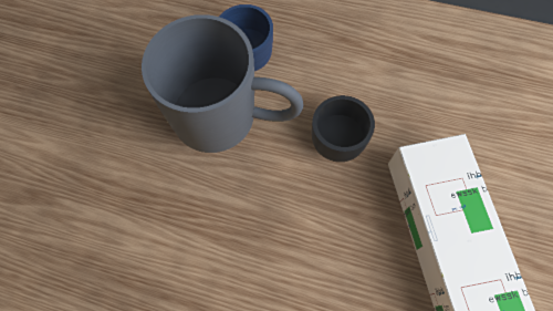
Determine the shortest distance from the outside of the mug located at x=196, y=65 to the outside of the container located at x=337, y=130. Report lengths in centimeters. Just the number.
1.3
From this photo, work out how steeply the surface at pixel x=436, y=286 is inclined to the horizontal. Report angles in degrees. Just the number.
90
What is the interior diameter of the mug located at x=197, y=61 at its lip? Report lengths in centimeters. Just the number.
7.8
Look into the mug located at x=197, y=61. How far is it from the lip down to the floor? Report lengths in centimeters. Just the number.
8.4
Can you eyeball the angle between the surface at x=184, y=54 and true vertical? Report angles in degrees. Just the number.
2
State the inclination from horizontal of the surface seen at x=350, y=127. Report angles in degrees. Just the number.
0
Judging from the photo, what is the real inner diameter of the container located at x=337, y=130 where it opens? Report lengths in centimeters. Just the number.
4.4
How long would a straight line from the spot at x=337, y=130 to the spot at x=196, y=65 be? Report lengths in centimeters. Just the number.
13.9
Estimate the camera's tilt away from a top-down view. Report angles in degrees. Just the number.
21
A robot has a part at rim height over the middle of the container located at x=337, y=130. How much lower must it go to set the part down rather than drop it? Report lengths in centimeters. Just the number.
2.8
